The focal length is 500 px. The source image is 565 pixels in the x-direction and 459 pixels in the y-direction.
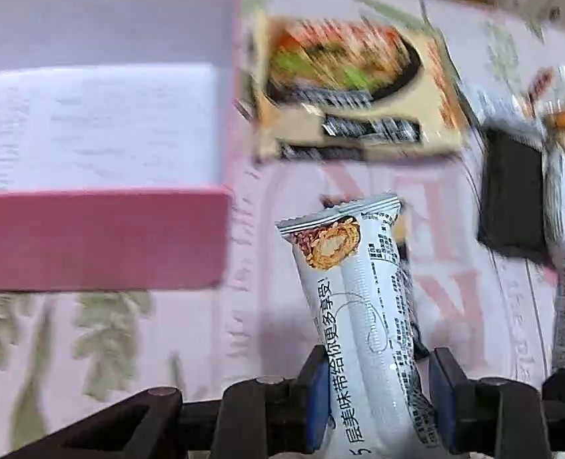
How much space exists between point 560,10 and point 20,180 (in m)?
1.532

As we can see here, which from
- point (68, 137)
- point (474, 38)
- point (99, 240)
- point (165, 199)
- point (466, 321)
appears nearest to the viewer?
point (165, 199)

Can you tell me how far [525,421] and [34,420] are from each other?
28.4cm

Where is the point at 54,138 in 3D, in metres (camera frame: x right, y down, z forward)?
(-0.182, -0.070, 0.358)

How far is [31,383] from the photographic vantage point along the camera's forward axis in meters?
0.274

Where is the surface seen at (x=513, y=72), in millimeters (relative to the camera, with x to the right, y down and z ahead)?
(241, -172, 473)

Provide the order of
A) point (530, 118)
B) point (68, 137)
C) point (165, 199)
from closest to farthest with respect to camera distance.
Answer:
1. point (165, 199)
2. point (68, 137)
3. point (530, 118)

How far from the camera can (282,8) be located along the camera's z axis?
471 millimetres

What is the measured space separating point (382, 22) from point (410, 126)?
0.177 m

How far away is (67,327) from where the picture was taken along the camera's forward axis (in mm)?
295

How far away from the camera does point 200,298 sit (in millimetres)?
317

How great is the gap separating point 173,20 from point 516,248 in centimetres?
32.0

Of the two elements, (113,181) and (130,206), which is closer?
(130,206)

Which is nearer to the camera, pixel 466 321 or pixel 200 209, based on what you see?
pixel 200 209

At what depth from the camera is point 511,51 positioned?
496 mm

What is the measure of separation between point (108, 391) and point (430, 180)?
0.284m

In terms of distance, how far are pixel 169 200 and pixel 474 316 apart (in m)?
0.224

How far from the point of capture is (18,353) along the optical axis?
28.2 cm

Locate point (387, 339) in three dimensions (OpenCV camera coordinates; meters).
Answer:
(0.031, 0.033, 0.145)

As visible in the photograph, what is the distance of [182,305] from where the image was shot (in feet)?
1.028

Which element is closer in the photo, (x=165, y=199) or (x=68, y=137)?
(x=165, y=199)

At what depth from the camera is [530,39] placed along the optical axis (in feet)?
1.711

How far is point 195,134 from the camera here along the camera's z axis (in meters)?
0.376
